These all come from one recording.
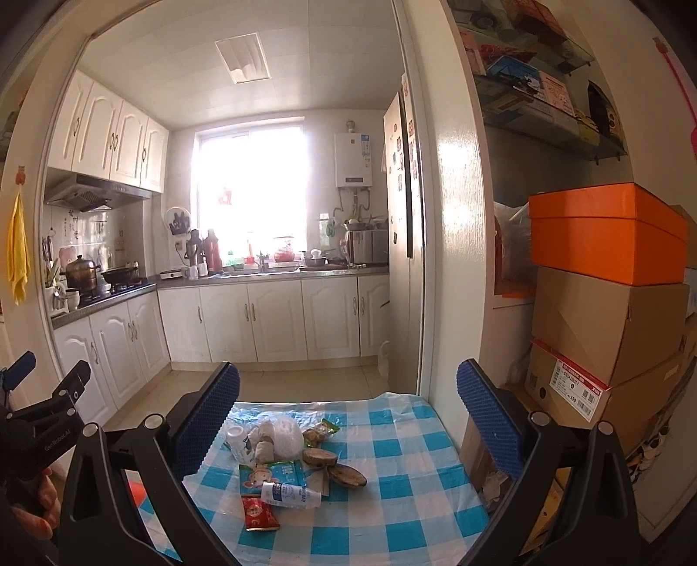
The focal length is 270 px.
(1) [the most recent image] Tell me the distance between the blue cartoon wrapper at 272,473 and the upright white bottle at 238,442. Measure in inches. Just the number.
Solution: 3.3
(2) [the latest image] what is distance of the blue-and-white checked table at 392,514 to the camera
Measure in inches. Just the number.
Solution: 12.2
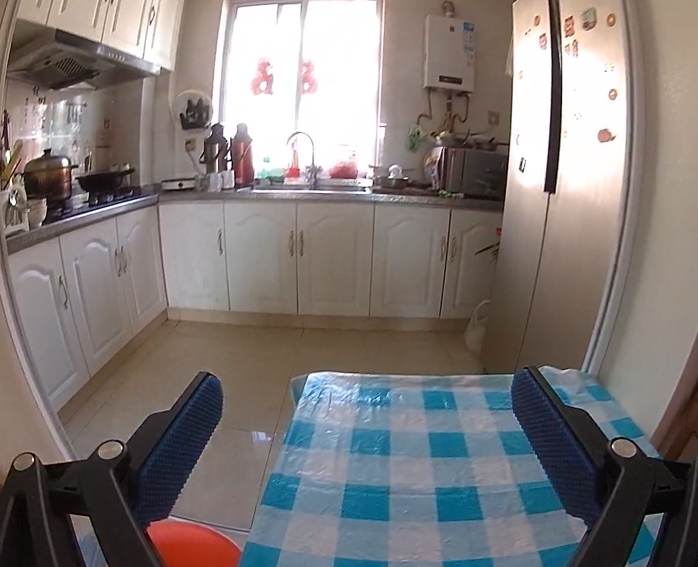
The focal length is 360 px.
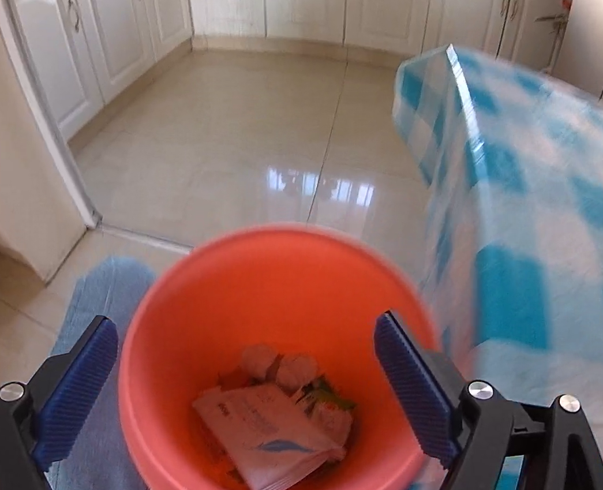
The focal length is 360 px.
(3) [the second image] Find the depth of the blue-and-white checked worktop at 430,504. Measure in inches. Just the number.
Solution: 14.4
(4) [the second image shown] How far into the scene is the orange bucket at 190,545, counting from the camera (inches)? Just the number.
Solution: 14.3
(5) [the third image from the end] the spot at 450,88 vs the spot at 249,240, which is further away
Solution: spot at 249,240
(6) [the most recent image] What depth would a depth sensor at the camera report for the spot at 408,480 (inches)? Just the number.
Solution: 6.5
